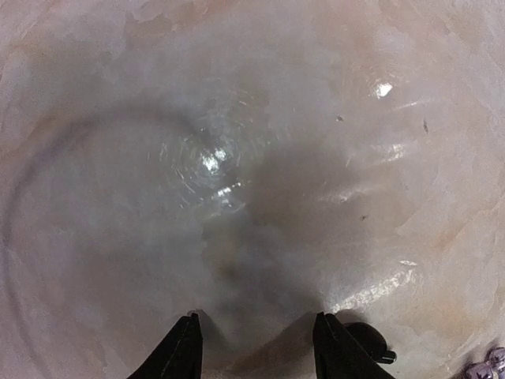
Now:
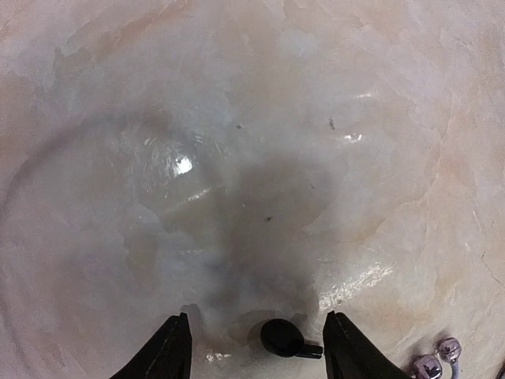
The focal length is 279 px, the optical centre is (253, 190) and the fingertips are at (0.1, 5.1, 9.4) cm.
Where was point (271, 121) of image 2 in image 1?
[371, 117]
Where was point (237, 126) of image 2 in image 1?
[338, 118]
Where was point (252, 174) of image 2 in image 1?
[352, 169]
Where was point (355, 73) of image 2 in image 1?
[444, 77]
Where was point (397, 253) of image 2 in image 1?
[469, 260]
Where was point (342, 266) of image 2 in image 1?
[423, 270]
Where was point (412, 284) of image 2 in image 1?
[477, 292]
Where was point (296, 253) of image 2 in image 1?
[385, 255]
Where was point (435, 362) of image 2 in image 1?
[488, 370]
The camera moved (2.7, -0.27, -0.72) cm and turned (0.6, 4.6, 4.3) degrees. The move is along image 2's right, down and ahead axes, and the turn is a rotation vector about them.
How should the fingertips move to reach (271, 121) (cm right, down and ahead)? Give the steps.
Same point in image 1: (371, 117)
Lens distortion: too large to triangulate
Depth ~ 10.6 cm
Right of the camera = (x - centre x) * depth / focal length = (271 - 253) * 10.6 / 279 = 0.7 cm
Down from the camera = (y - centre y) * depth / focal length = (121 - 190) * 10.6 / 279 = -2.6 cm
From the fingertips = (right, down, depth) - fingertips = (0.7, -2.6, 10.6) - (0.1, 5.1, 9.4) = (0.6, -7.7, 1.2) cm
Is that point where the fingertips would close? no
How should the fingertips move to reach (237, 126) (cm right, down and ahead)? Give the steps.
Same point in image 1: (338, 118)
Lens distortion: small
Without the rotation = (338, 118) rotated by (-0.6, -4.6, -4.3) degrees = (309, 117)
Shift in x = 309 - 237 = 72 px
Pixels from centre = 309 - 253 = 56 px
Depth = (focal length * move right - pixels from centre * move ahead) / shift = (279 * 2.7 - 56 * (-0.72)) / 72 = (753.3 - (-40.32)) / 72 = 793.62 / 72 = 11.0 cm
Right of the camera = (x - centre x) * depth / focal length = (237 - 253) * 11.0 / 279 = -0.6 cm
Down from the camera = (y - centre y) * depth / focal length = (126 - 190) * 11.0 / 279 = -2.5 cm
From the fingertips = (right, down, depth) - fingertips = (-0.6, -2.5, 11.0) - (0.1, 5.1, 9.4) = (-0.7, -7.6, 1.6) cm
Is that point where the fingertips would close? no
